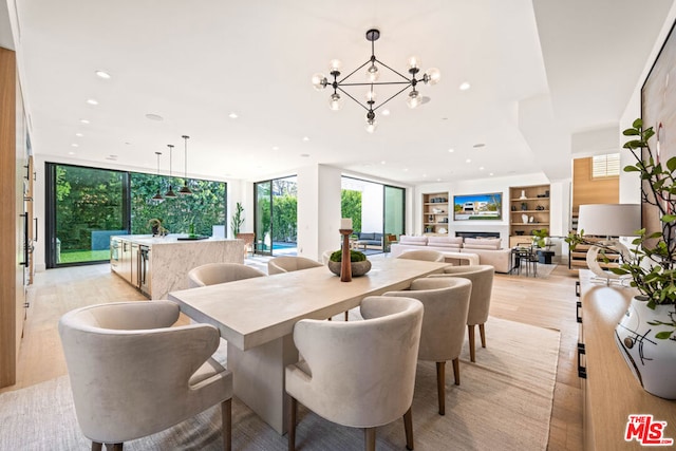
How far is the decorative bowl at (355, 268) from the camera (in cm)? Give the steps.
Opposite edges: (328, 268), (371, 267)
True size ~ 34.1 cm
Size in the image = sqrt((371 - 328)**2 + (268 - 267)**2) = 43 px
Focal length ~ 290 px
Depth = focal length * true size / size in the image = 290 * 34.1 / 43 = 230.0 cm
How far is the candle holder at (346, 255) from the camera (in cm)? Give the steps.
Opposite edges: (345, 228), (345, 282)
True size ~ 39.8 cm
Size in the image = 282 - 228 = 54 px
Depth = focal length * true size / size in the image = 290 * 39.8 / 54 = 213.7 cm
